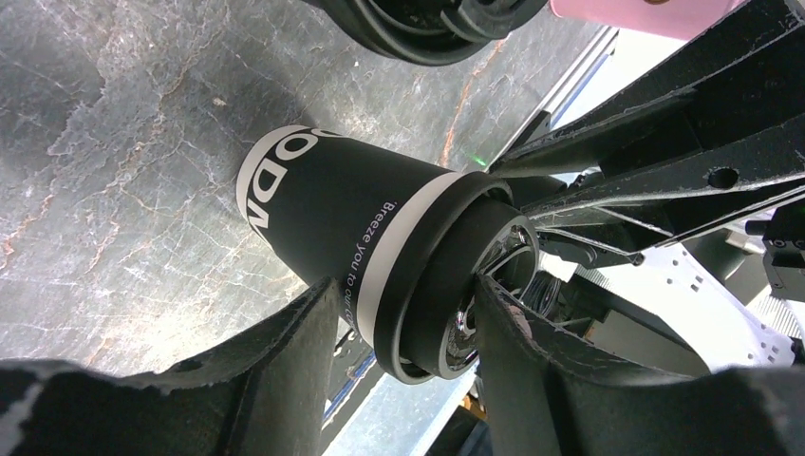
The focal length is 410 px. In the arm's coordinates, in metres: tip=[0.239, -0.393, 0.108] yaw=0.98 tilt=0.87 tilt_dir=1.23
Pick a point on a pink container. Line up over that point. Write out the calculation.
Pink container: pixel (678, 19)
Where the gripper would land: (403, 280)
Gap right in the picture ≈ 0.313 m
Gap up in the picture ≈ 0.036 m
Picture right, in the arm's axes = (cos(yaw), sin(yaw)) = (cos(0.98), sin(0.98)) = (0.557, 0.830)
Picture up, in the arm's axes = (-sin(yaw), cos(yaw)) = (-0.830, 0.557)
Move = gap right × picture right + gap up × picture up = 0.313 × (0.557, 0.830) + 0.036 × (-0.830, 0.557) = (0.144, 0.280) m
Goal = tip + move = (0.239, -0.393) + (0.144, 0.280) = (0.383, -0.113) m
Distance to move = √(0.144² + 0.280²) = 0.315 m
Lined up before moving (within 0.02 m)? 0.315 ≥ 0.02, so no
